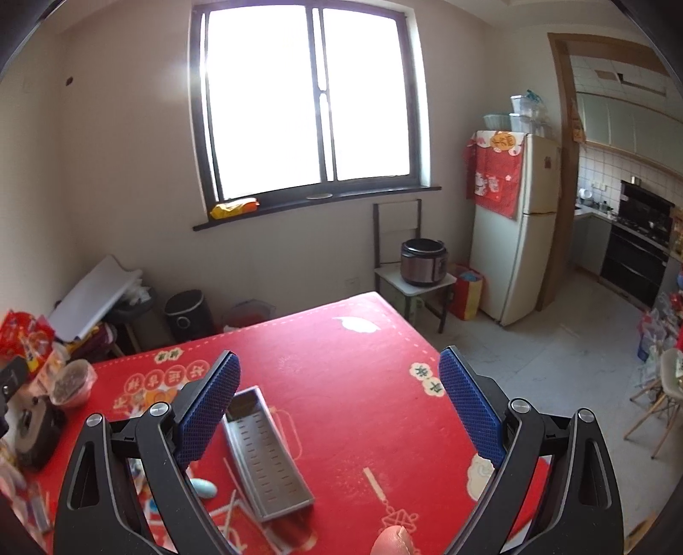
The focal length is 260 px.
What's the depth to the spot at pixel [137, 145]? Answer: ~92.1 centimeters
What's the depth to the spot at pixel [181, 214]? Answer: ~115.4 centimeters
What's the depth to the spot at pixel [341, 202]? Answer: ~144.8 centimeters
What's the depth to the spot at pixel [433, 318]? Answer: ~199.4 centimeters
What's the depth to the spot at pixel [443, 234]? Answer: ~179.6 centimeters
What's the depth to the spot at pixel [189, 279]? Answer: ~127.8 centimeters
